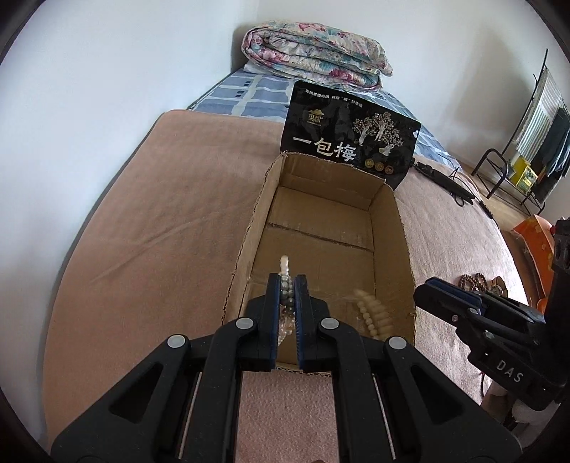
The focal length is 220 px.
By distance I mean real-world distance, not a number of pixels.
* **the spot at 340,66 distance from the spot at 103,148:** 106.0cm
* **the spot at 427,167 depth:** 47.3cm
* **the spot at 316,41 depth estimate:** 73.8cm
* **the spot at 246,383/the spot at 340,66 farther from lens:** The spot at 340,66
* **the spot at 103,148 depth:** 25.4cm
